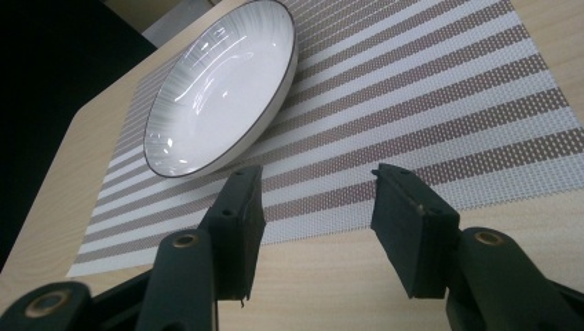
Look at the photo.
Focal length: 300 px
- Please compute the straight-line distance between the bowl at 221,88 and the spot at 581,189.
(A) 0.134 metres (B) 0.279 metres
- B
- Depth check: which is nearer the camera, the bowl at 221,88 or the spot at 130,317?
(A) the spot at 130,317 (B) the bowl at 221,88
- A
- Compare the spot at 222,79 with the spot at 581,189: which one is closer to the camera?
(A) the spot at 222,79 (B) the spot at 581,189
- B
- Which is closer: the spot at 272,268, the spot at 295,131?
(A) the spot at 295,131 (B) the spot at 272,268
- B
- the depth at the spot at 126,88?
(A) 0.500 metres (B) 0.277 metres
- A
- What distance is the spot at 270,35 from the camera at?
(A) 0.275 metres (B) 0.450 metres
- A
